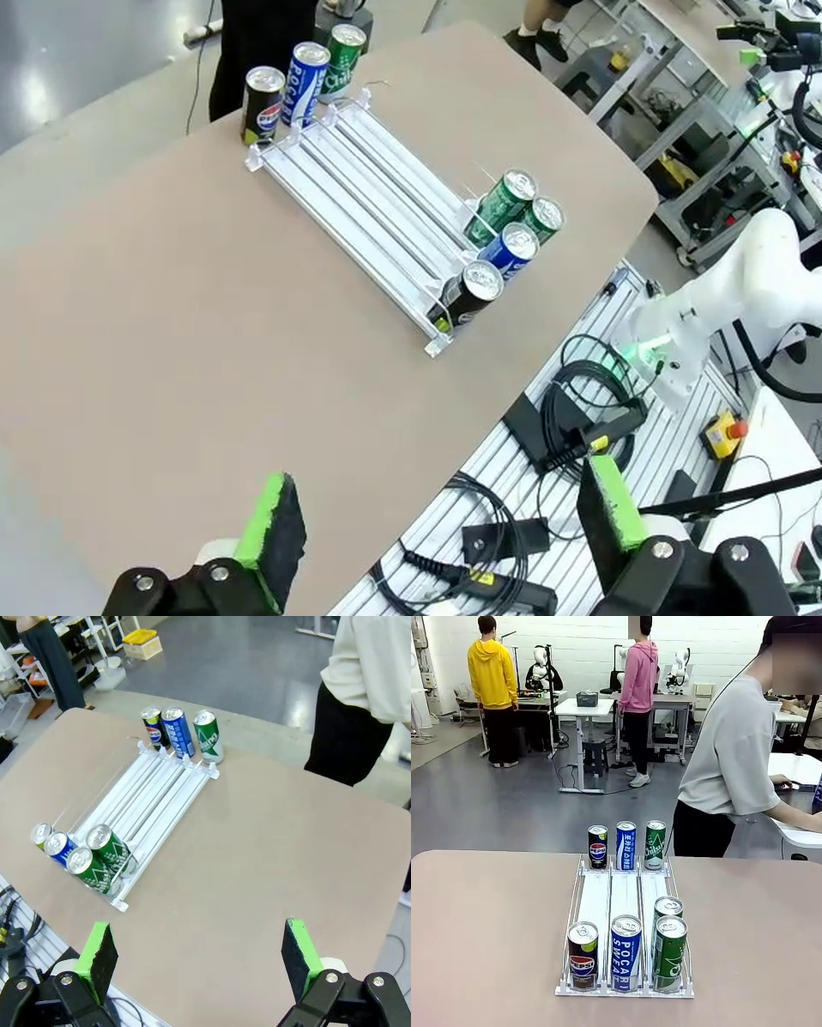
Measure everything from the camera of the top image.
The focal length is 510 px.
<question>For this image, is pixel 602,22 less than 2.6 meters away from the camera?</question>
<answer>no</answer>
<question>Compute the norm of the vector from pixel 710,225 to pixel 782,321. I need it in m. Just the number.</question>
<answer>2.00</answer>
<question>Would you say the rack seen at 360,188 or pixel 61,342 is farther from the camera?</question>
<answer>rack seen at 360,188</answer>
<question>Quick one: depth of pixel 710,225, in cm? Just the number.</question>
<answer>237</answer>
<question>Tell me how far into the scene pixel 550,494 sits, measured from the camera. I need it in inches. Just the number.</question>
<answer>32</answer>
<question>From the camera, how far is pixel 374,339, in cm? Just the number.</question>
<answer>65</answer>
